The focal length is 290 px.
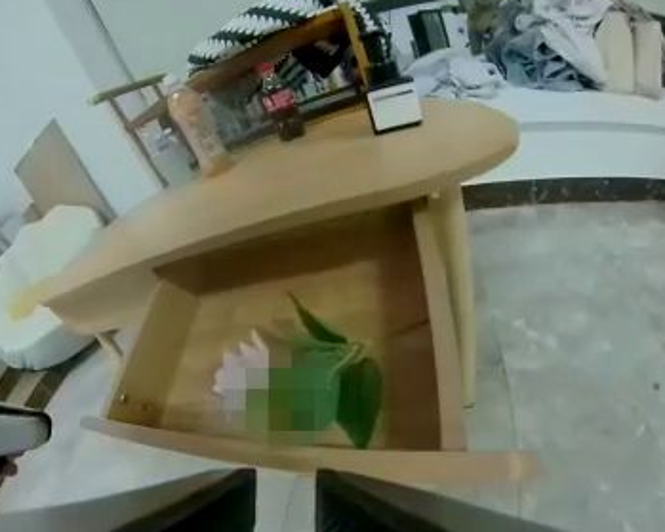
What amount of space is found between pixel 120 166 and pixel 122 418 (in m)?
1.30

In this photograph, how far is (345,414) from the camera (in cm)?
21.9

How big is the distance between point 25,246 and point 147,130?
3.291 ft

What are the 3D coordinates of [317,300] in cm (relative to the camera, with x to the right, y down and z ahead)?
(-1.7, 3.9, 33.0)

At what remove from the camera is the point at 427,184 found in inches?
9.79

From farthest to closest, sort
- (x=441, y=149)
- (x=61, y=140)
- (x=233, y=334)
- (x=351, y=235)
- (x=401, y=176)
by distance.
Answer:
1. (x=61, y=140)
2. (x=351, y=235)
3. (x=233, y=334)
4. (x=441, y=149)
5. (x=401, y=176)

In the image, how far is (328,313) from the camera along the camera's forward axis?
1.021 feet

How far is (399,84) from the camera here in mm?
362

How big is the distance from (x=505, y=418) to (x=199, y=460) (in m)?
0.66

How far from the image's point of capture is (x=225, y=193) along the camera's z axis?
42.6cm

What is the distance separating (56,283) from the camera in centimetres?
49.0

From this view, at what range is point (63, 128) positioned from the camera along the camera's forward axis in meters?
1.01

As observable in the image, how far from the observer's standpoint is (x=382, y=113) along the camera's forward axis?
1.267ft

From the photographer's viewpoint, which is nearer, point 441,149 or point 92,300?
point 441,149

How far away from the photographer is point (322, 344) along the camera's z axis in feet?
0.87

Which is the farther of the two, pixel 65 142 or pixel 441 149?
pixel 65 142

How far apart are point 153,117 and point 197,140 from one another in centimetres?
37.0

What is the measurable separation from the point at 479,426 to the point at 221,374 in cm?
47.2

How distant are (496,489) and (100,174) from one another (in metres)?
1.79

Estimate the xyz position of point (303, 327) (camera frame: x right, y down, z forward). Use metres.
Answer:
(-0.030, 0.066, 0.307)

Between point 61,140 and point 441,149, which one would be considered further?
point 61,140

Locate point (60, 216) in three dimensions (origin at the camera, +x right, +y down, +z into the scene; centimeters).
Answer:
(-141.9, -34.7, 117.3)

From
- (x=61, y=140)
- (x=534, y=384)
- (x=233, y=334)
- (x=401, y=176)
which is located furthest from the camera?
(x=61, y=140)
